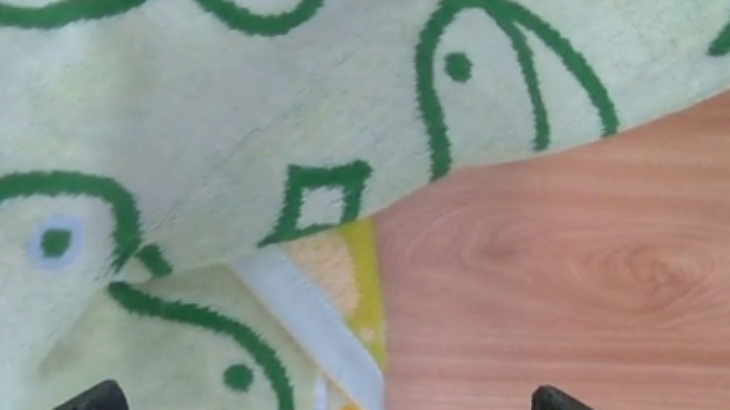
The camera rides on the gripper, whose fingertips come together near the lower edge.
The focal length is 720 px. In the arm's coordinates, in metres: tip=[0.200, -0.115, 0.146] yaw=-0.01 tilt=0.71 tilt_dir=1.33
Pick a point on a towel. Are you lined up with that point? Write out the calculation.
Towel: at (122, 127)
Going straight down, the gripper lands at: (267, 304)
Error right in the image ~ -0.050 m
Error up in the image ~ 0.065 m
Image right, in the arm's axes = (cos(yaw), sin(yaw)) = (cos(-0.01), sin(-0.01)) = (1.000, -0.010)
Image up, in the arm's axes = (-sin(yaw), cos(yaw)) = (0.010, 1.000)
Move = error right * image right + error up * image up = -0.050 * (1.000, -0.010) + 0.065 * (0.010, 1.000) = (-0.049, 0.066) m
Target = tip + move = (0.200, -0.115) + (-0.049, 0.066) = (0.151, -0.049) m
Distance to move = sqrt((-0.049)**2 + 0.066**2) = 0.082 m
Lined up (within 0.02 m)? 0.082 >= 0.02, so no
